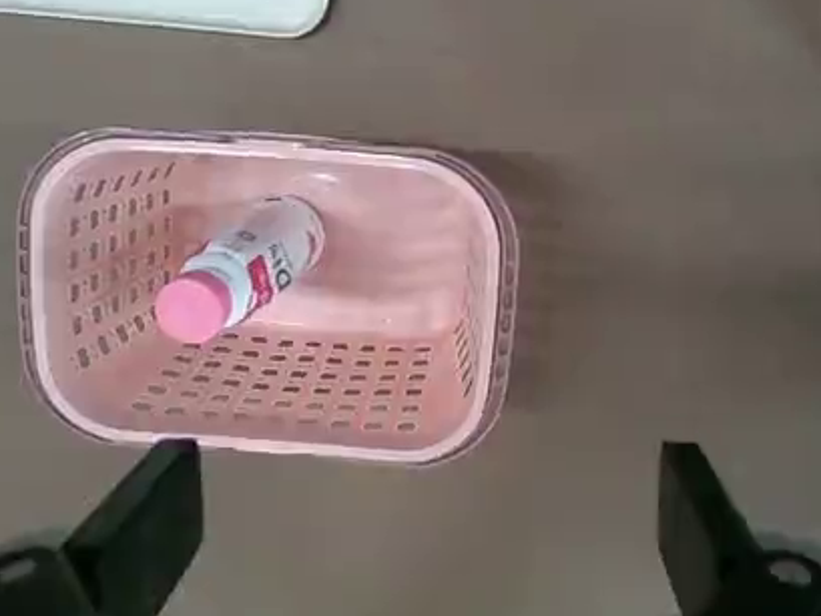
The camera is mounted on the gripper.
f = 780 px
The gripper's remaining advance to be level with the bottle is 33 cm.
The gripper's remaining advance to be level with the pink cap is 27 cm.
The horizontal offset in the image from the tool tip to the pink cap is 15 cm to the left.
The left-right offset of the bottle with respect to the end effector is 13 cm to the left.
